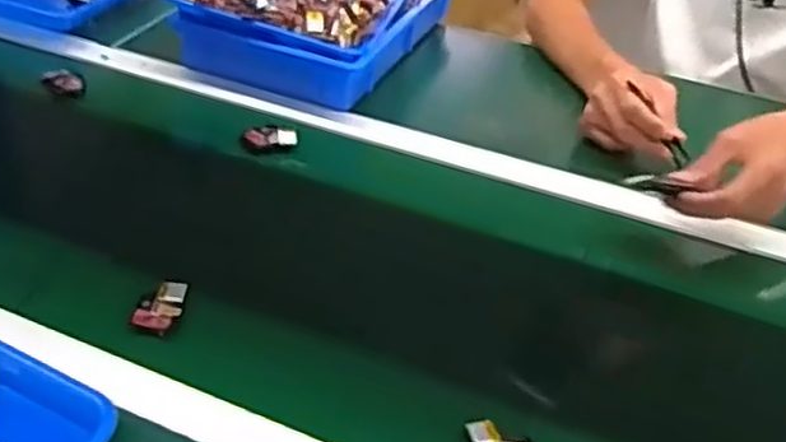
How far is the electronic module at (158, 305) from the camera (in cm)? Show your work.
Edge pixels: (176, 281), (145, 333)
Real size ≈ 5.1 cm
Size in pixels = √((176 − 145)² + (333 − 281)²) = 61 px
Focal length ≈ 840 px
Depth = focal length × real size ÷ size in pixels = 840 × 5.1 ÷ 61 = 70.2 cm
